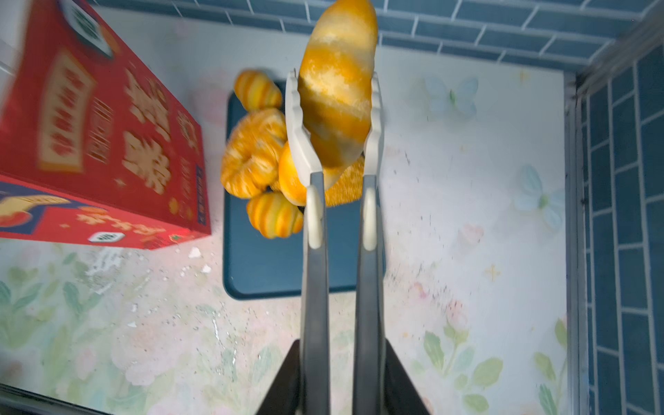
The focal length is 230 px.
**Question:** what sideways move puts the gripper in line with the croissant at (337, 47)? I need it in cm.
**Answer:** right by 0.2 cm

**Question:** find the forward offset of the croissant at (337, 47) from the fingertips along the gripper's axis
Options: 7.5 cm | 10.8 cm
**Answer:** 10.8 cm

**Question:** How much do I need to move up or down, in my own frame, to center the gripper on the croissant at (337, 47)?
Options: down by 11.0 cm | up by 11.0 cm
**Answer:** up by 11.0 cm

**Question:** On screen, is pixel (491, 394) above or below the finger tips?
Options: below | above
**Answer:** below

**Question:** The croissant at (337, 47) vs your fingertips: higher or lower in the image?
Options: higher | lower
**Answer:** higher

